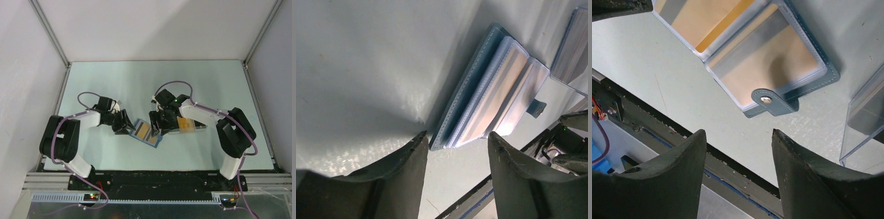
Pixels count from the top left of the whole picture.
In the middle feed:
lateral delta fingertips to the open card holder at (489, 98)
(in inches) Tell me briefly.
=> Estimate: 1.1 in to the right.
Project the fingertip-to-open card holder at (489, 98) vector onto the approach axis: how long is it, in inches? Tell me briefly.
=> The open card holder at (489, 98) is 1.3 in ahead.
